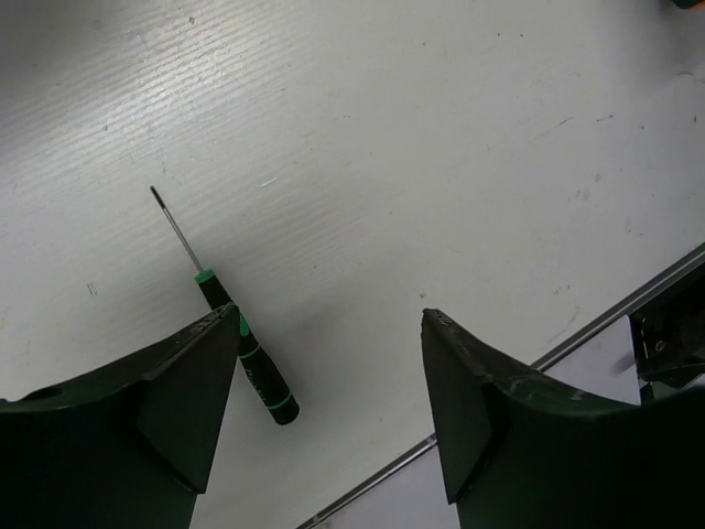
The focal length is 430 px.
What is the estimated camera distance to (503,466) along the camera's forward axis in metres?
0.07

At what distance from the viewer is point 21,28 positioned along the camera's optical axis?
7.13 inches

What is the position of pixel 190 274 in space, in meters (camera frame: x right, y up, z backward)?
(-0.081, -0.003, -0.227)

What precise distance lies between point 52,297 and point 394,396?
0.21 metres

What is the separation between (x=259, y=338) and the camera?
249mm

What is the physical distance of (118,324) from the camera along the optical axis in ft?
0.72

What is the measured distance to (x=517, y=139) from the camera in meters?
0.28

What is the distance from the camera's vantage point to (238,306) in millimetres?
233

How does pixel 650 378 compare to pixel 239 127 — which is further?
pixel 650 378

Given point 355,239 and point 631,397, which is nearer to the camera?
point 355,239

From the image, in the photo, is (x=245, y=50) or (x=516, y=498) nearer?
(x=516, y=498)

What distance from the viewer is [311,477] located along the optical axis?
283 millimetres

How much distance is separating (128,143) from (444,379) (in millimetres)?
181

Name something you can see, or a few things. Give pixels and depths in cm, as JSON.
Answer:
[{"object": "bare metal strip", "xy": [617, 314], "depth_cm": 34.5}]

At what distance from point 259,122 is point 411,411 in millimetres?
210

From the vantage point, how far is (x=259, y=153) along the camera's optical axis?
225 millimetres

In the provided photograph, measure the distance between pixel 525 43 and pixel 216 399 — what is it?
0.27m

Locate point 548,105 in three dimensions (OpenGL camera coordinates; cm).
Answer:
(13.3, 10.6, -27.9)
